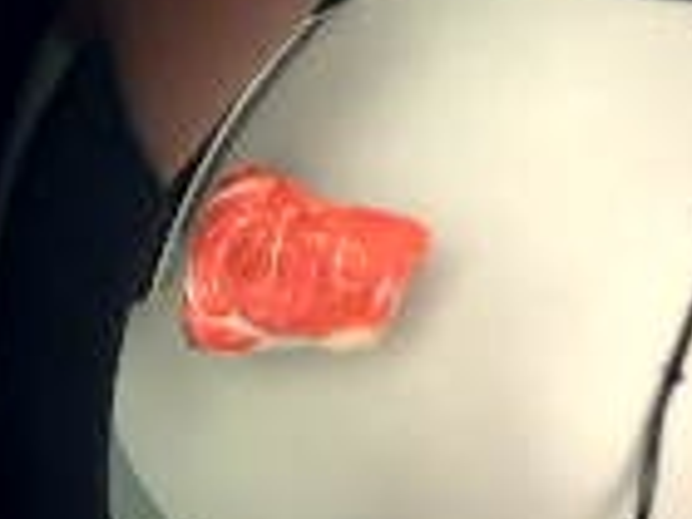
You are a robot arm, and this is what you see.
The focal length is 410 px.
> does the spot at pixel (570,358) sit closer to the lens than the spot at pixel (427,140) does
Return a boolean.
true
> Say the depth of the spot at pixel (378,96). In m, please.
0.301 metres
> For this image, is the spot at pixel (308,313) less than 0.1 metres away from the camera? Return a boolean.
false
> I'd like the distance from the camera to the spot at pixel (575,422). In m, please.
0.215 metres
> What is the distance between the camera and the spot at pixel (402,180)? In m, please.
0.283 metres
